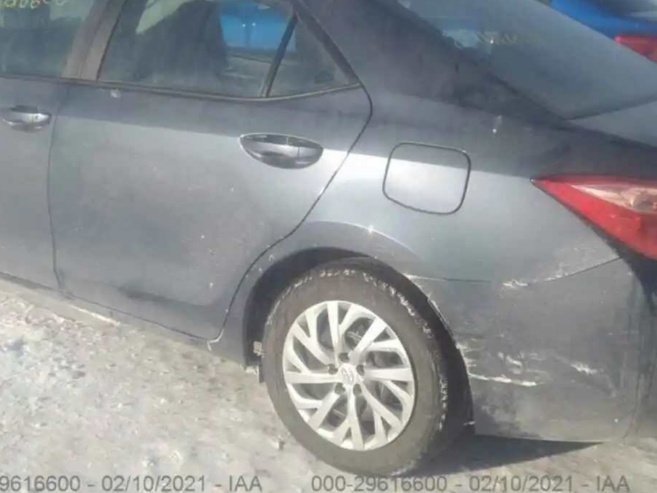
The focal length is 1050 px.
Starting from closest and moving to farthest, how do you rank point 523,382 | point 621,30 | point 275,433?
point 523,382 < point 275,433 < point 621,30

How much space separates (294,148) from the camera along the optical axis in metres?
3.28

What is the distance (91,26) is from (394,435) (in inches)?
73.4

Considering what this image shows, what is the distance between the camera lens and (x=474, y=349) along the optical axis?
10.1 feet

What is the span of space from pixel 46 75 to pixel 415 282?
5.68ft

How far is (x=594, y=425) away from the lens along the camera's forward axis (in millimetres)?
3062

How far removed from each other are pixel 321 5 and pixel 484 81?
62cm

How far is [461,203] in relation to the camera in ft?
9.86

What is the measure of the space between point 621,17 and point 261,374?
4.26m

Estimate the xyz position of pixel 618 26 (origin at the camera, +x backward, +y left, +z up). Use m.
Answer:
(-6.65, -1.83, 1.39)

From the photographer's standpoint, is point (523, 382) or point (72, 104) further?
point (72, 104)

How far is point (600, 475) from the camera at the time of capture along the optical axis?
137 inches

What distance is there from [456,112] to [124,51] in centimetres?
132

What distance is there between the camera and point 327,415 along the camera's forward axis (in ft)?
11.0

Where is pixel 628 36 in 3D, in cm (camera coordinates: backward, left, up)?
(-658, -187, 131)

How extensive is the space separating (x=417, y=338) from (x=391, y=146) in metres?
0.57

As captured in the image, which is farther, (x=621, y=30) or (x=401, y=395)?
(x=621, y=30)

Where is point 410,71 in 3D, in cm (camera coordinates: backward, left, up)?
(-322, -25, 54)

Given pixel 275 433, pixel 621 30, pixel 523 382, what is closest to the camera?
pixel 523 382

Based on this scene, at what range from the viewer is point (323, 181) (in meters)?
3.21

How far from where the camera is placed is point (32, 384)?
3.88 metres

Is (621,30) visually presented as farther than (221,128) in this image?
Yes

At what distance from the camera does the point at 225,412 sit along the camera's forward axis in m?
3.75
